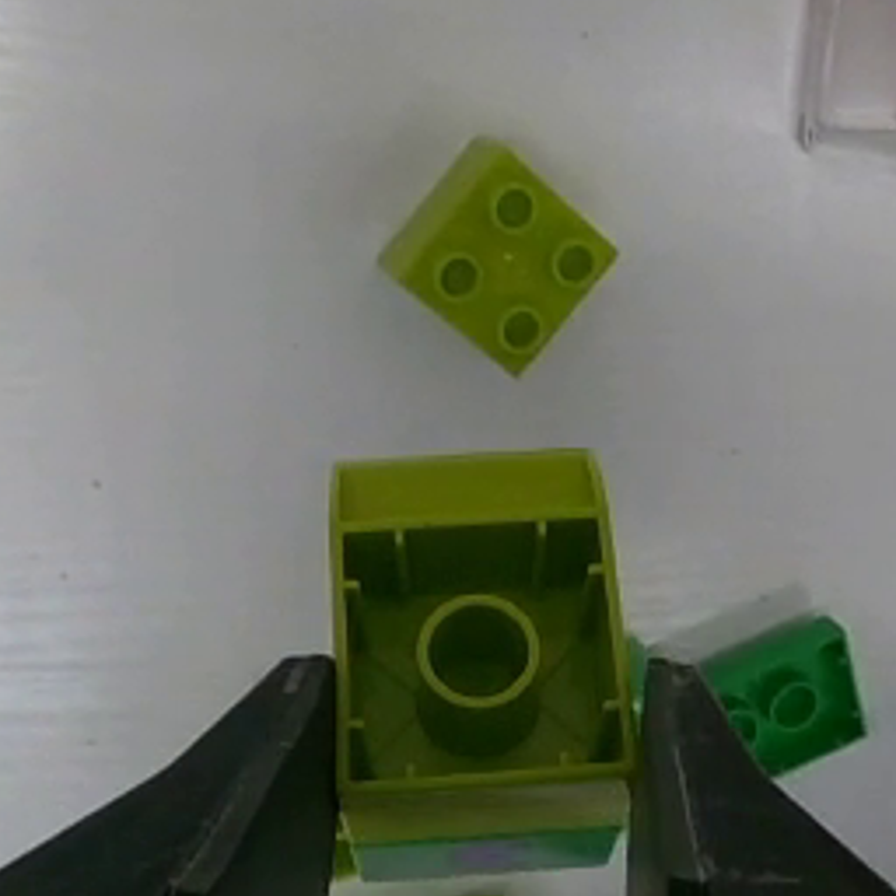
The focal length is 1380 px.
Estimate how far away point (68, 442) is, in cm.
26.3
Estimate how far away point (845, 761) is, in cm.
34.9
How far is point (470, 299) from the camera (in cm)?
25.4
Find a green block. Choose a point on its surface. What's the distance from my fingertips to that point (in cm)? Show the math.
Where the fingertips would meet: at (447, 699), depth ~ 14.9 cm
Green block: at (491, 253), depth ~ 25.4 cm
Ahead = object depth - fingertip depth = 25.4 - 14.9 = 10.5 cm
Right of the fingertips ~ 0.4 cm
Down from the fingertips ~ -7.0 cm
Total distance = sqrt(ahead**2 + right**2 + down**2) = sqrt(10.5**2 + 0.4**2 + (-7.0)**2) = 12.6 cm
